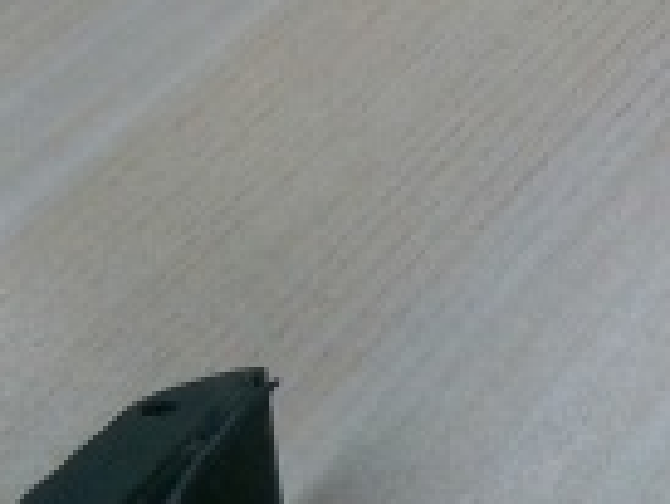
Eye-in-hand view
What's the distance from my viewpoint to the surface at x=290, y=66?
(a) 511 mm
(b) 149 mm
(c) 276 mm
(b)
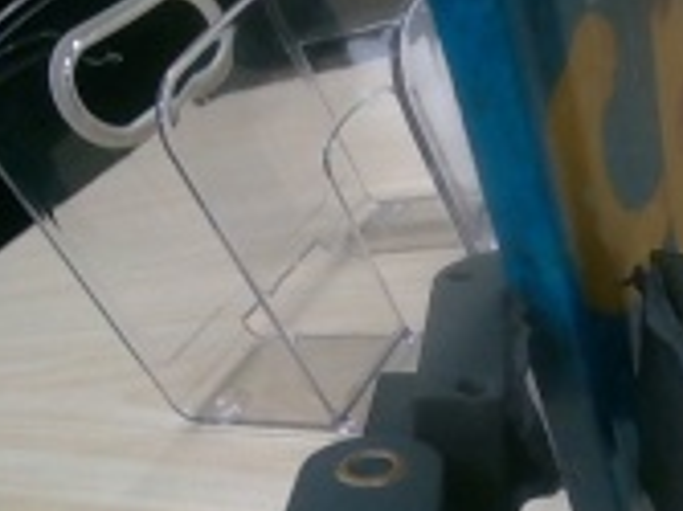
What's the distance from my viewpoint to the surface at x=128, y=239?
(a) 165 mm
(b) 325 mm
(b)
